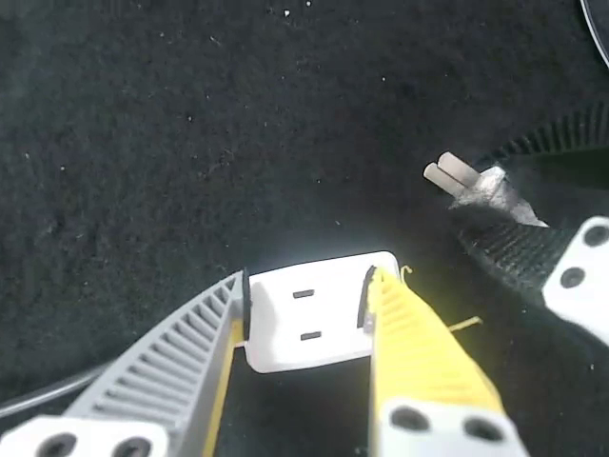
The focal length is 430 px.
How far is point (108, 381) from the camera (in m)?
0.084
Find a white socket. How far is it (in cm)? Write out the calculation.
Position in the image: (310, 324)
Opposite edges: (314, 261), (331, 364)
Size in pixels = √((331 − 314)² + (364 − 261)²) = 104 px
Actual size ≈ 2.9 cm
Distance = focal length × actual size ÷ size in pixels = 430 × 2.9 ÷ 104 = 12.0 cm
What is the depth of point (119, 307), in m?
0.132
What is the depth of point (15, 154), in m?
0.135
